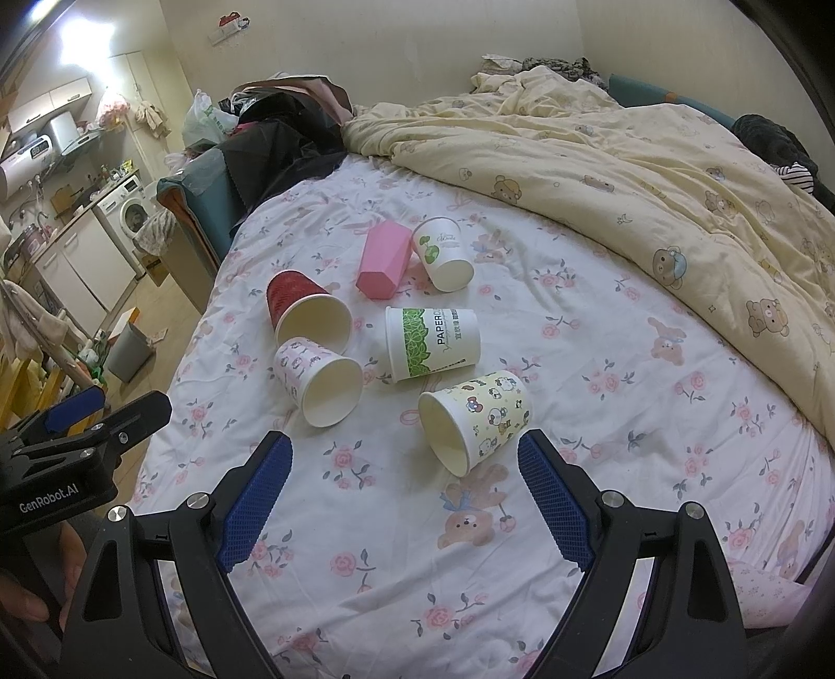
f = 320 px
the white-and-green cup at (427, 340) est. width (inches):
2.2
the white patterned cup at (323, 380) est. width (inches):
2.4
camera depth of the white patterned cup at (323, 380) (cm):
27.1
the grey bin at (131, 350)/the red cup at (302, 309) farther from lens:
grey bin
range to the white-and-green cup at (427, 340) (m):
0.278
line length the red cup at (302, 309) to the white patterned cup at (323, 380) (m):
0.078
